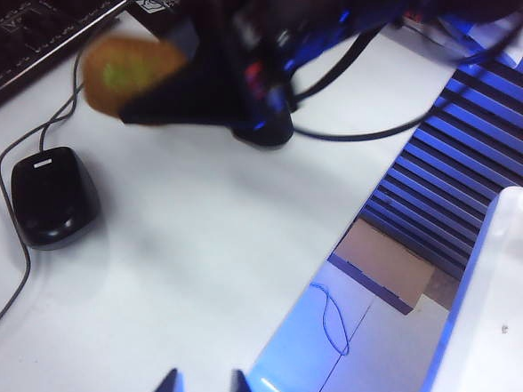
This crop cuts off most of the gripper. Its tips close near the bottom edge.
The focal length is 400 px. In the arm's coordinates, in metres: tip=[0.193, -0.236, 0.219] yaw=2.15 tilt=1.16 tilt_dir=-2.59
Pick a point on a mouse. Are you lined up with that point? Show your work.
Mouse: pixel (55, 200)
Spot straight below the gripper: below the picture
Offset right in the picture ~ -0.122 m
Offset up in the picture ~ 0.159 m
Picture right, in the arm's axes = (cos(yaw), sin(yaw)) = (cos(2.15), sin(2.15)) = (-0.547, 0.837)
Picture up, in the arm's axes = (-sin(yaw), cos(yaw)) = (-0.837, -0.547)
Move = offset right * picture right + offset up * picture up = -0.122 * (-0.547, 0.837) + 0.159 * (-0.837, -0.547) = (-0.066, -0.189) m
Goal = tip + move = (0.193, -0.236) + (-0.066, -0.189) = (0.127, -0.425) m
Distance to move = sqrt((-0.066)**2 + (-0.189)**2) = 0.200 m
Lined up (within 0.02 m)? 0.200 >= 0.02, so no
